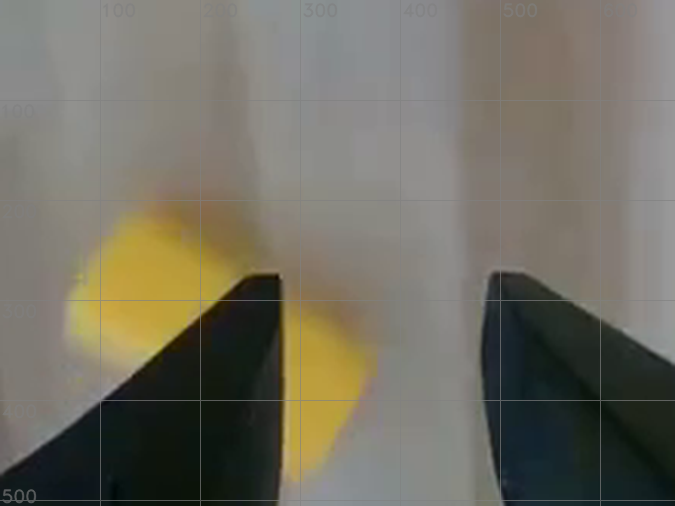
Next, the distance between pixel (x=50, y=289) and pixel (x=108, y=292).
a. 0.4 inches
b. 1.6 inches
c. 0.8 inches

c

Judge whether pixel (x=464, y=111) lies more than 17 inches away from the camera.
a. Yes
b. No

b

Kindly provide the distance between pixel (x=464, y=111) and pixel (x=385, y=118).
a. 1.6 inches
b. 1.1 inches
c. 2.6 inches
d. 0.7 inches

d

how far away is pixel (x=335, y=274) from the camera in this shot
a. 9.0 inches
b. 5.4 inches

a

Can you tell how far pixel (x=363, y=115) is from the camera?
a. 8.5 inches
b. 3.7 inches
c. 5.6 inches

a

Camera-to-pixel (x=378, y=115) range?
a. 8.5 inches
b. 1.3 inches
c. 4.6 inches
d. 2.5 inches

a

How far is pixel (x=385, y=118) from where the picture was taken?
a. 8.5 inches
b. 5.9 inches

a

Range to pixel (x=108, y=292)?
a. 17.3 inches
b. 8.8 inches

b

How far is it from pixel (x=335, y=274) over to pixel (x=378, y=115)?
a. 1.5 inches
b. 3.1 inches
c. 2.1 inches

a

